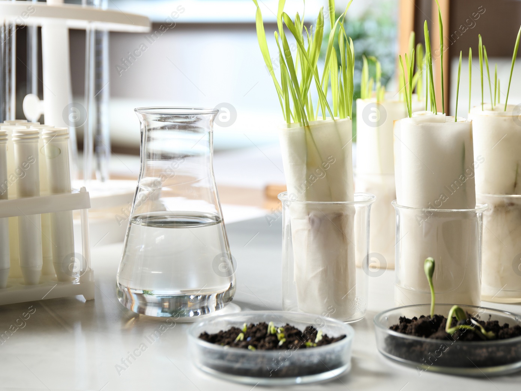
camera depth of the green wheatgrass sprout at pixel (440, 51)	61.7 cm
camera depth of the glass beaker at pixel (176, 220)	64.5 cm
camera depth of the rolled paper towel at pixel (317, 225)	63.9 cm
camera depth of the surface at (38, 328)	64.1 cm
